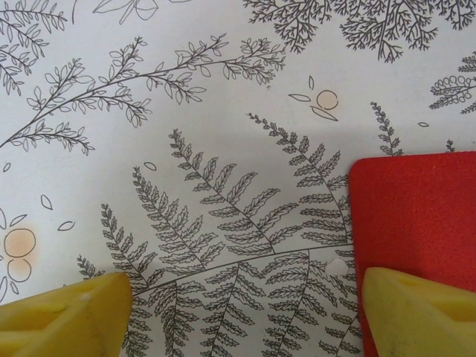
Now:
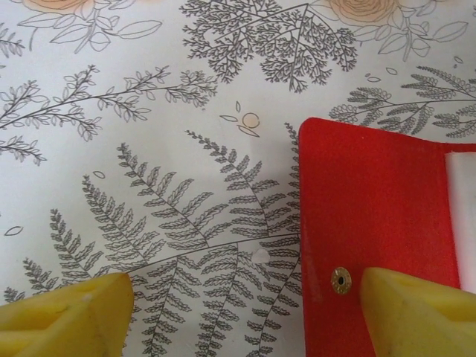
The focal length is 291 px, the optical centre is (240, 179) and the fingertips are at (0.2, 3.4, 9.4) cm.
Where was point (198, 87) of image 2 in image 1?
[262, 59]
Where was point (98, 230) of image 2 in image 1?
[151, 228]
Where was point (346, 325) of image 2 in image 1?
out of view
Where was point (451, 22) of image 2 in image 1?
out of view
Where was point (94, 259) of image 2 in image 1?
[148, 260]
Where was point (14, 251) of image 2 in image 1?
[68, 248]
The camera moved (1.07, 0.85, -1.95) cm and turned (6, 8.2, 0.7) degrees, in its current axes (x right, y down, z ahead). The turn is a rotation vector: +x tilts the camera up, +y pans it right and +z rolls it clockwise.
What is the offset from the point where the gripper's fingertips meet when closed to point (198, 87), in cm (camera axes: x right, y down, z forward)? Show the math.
Same point in image 1: (262, 59)
Lens distortion: small
With the camera's turn undone = (262, 59) rotated by (-6, -8.2, -0.7) degrees = (219, 93)
Parallax in x = 219 - 198 = 21 px
Pixels from centre = 219 - 240 = -21 px
Depth = (focal length · move right - pixels from centre · move ahead) / parallax = (291 · 1.07 - (-21) · (-1.95)) / 21 = (311.37 - 40.95) / 21 = 270.42 / 21 = 12.9 cm
Right of the camera = (x - centre x) · depth / focal length = (198 - 240) · 12.9 / 291 = -1.9 cm
Down from the camera = (y - centre y) · depth / focal length = (87 - 179) · 12.9 / 291 = -4.1 cm
From the fingertips = (right, down, depth) - fingertips = (-1.9, -4.1, 12.9) - (0.2, 3.4, 9.4) = (-2.1, -7.5, 3.5) cm
Between the fingers? no
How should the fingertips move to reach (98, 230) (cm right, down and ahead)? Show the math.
Same point in image 1: (151, 228)
Lens distortion: small
With the camera's turn undone = (151, 228) rotated by (-6, -8.2, -0.7) degrees = (101, 265)
Parallax in y = 265 - 230 = 35 px
Pixels from centre = 265 - 179 = 86 px
Depth = (focal length · move down - pixels from centre · move ahead) / parallax = (291 · 0.85 - 86 · (-1.95)) / 35 = (247.35 - (-167.7)) / 35 = 415.05 / 35 = 11.9 cm
Right of the camera = (x - centre x) · depth / focal length = (98 - 240) · 11.9 / 291 = -5.8 cm
Down from the camera = (y - centre y) · depth / focal length = (230 - 179) · 11.9 / 291 = 2.1 cm
From the fingertips = (right, down, depth) - fingertips = (-5.8, 2.1, 11.9) - (0.2, 3.4, 9.4) = (-6.0, -1.3, 2.5) cm
Between the fingers? no
